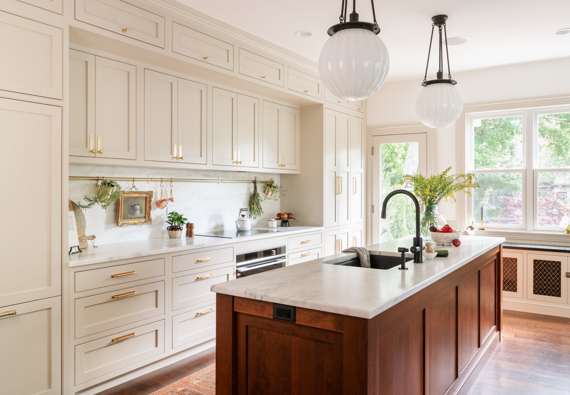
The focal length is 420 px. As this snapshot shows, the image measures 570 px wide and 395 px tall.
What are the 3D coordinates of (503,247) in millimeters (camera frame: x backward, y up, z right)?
(-4611, -559, 2441)

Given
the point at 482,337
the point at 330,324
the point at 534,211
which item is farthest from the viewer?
the point at 534,211

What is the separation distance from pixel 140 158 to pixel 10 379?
164cm

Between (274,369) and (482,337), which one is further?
(482,337)

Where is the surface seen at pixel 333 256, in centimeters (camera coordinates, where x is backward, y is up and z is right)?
(-256, -36, 30)

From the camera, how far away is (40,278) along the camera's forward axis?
7.88 ft

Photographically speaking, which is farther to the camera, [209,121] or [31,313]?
[209,121]

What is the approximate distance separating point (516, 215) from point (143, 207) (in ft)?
13.7

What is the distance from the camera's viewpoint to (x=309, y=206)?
5002 millimetres

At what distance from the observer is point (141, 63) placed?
3273 mm

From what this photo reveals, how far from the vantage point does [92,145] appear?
2.91m

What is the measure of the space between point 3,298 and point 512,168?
508 cm

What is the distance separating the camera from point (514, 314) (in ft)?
14.7

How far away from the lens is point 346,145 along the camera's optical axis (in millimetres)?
5368

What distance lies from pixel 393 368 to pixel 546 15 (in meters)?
3.30

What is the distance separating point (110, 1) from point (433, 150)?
159 inches

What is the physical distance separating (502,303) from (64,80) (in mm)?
4081

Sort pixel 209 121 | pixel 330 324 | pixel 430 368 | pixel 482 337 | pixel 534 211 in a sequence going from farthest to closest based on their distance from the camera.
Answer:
1. pixel 534 211
2. pixel 209 121
3. pixel 482 337
4. pixel 430 368
5. pixel 330 324

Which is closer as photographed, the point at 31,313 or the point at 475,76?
the point at 31,313

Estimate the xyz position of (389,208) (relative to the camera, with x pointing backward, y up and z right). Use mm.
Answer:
(-5762, -146, 1443)

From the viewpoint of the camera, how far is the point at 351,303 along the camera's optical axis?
60.1 inches

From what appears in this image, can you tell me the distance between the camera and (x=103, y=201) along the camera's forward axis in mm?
3237

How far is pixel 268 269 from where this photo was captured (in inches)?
154
